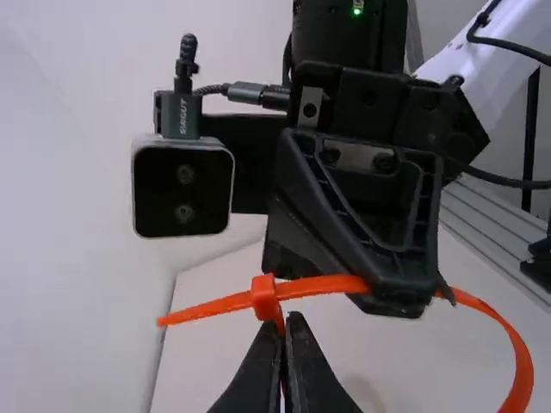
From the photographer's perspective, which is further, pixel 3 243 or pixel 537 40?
pixel 3 243

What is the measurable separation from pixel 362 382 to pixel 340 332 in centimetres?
10.6

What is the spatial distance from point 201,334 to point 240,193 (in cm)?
64.4

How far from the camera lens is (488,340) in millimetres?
496

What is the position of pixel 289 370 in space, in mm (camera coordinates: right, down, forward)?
(1, 32, 66)

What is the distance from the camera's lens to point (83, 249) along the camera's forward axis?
64.3 centimetres

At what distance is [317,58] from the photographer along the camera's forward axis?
0.199 metres

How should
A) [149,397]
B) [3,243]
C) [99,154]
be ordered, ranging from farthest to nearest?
[99,154]
[149,397]
[3,243]

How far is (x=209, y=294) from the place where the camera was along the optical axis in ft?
2.781

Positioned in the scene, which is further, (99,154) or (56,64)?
(99,154)

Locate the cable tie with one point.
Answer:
(310,287)

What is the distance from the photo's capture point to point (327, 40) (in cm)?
19.5

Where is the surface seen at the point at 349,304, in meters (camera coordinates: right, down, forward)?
(0.129, 0.184, 0.655)

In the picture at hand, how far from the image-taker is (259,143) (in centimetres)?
16.2

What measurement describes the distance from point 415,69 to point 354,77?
2.645 ft

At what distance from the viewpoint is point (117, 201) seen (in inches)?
33.39

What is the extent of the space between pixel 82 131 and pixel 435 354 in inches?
33.97

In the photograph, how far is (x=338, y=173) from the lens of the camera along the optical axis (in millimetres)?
130
